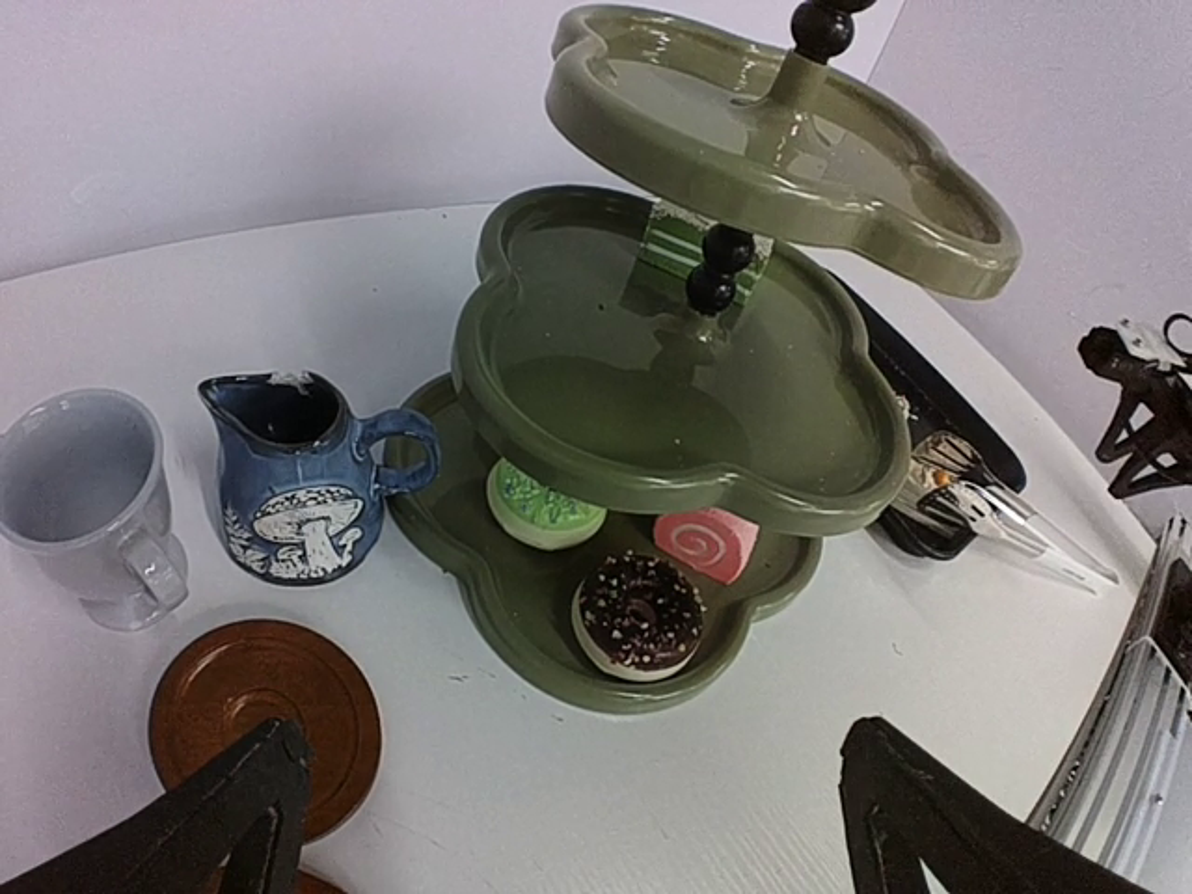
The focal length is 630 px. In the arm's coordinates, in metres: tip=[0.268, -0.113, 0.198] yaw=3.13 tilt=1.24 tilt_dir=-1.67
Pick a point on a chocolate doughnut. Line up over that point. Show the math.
Chocolate doughnut: pixel (636, 609)
Spot straight below the gripper: (461, 867)
Offset right in the image ≈ 0.072 m
Offset up in the image ≈ 0.126 m
Image right, in the arm's axes = (cos(yaw), sin(yaw)) = (cos(3.13), sin(3.13)) = (-1.000, 0.012)
Image up, in the arm's axes = (-sin(yaw), cos(yaw)) = (-0.012, -1.000)
Move = offset right × image right + offset up × image up = 0.072 × (-1.000, 0.012) + 0.126 × (-0.012, -1.000) = (-0.074, -0.125) m
Goal = tip + move = (0.268, -0.113) + (-0.074, -0.125) = (0.194, -0.238) m
Length of the move = √((-0.074)² + (-0.125)²) = 0.145 m
Already lined up (within 0.02 m)? 0.145 ≥ 0.02, so no
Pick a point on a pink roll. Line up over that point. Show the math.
Pink roll: pixel (714, 541)
Spot straight below the gripper: (461, 867)
Offset right in the image ≈ 0.122 m
Offset up in the image ≈ 0.177 m
Image right, in the arm's axes = (cos(yaw), sin(yaw)) = (cos(3.13), sin(3.13)) = (-1.000, 0.012)
Image up, in the arm's axes = (-sin(yaw), cos(yaw)) = (-0.012, -1.000)
Move = offset right × image right + offset up × image up = 0.122 × (-1.000, 0.012) + 0.177 × (-0.012, -1.000) = (-0.124, -0.176) m
Goal = tip + move = (0.268, -0.113) + (-0.124, -0.176) = (0.144, -0.289) m
Length of the move = √((-0.124)² + (-0.176)²) = 0.215 m
Already lined up (within 0.02 m)? 0.215 ≥ 0.02, so no
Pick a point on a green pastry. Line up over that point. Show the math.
Green pastry: pixel (541, 516)
Spot straight below the gripper: (461, 867)
Offset right in the image ≈ 0.022 m
Offset up in the image ≈ 0.177 m
Image right, in the arm's axes = (cos(yaw), sin(yaw)) = (cos(3.13), sin(3.13)) = (-1.000, 0.012)
Image up, in the arm's axes = (-sin(yaw), cos(yaw)) = (-0.012, -1.000)
Move = offset right × image right + offset up × image up = 0.022 × (-1.000, 0.012) + 0.177 × (-0.012, -1.000) = (-0.024, -0.177) m
Goal = tip + move = (0.268, -0.113) + (-0.024, -0.177) = (0.244, -0.290) m
Length of the move = √((-0.024)² + (-0.177)²) = 0.179 m
Already lined up (within 0.02 m)? 0.179 ≥ 0.02, so no
